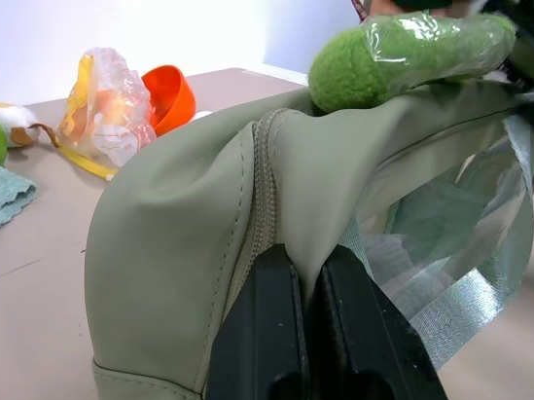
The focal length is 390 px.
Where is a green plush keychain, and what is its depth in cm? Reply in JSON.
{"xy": [385, 57], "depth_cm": 10.5}
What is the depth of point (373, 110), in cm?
10.9
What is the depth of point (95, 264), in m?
0.114
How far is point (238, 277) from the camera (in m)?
0.105
